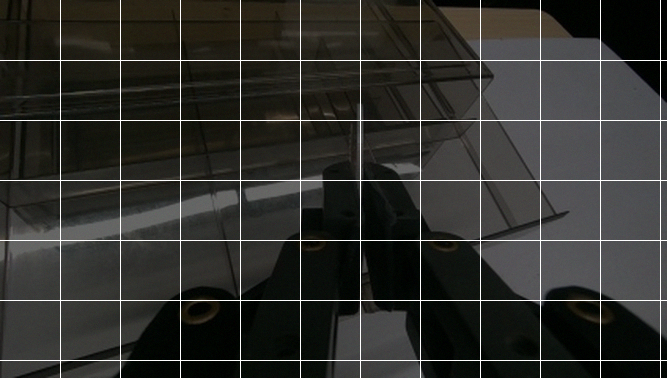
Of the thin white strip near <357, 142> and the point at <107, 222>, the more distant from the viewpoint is the point at <107, 222>.
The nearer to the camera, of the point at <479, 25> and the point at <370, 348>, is the point at <370, 348>.
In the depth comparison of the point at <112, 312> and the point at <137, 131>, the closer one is the point at <112, 312>.
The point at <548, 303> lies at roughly 6 cm from the camera.
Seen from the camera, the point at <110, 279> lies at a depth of 18 cm.
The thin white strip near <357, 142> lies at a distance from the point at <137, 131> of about 18 cm.
